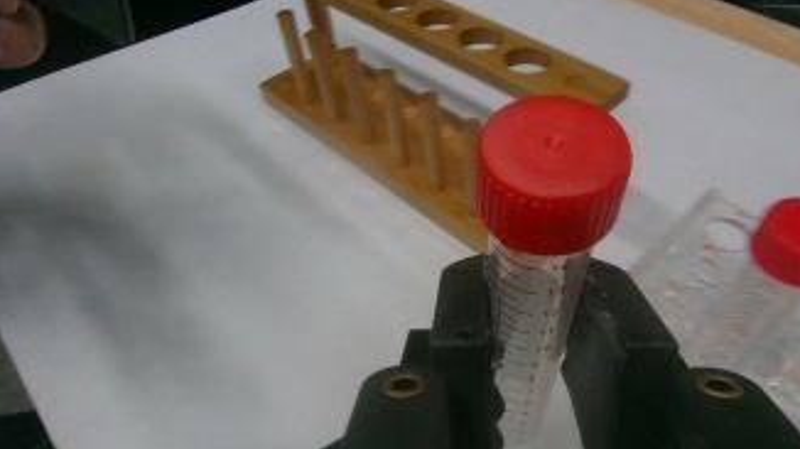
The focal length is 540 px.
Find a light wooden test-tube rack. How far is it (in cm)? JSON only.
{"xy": [401, 136], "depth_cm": 29.3}
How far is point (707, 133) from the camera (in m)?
0.349
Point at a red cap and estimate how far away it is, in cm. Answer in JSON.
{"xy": [553, 160], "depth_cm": 6.1}
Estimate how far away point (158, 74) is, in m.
0.406
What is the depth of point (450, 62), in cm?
25.9
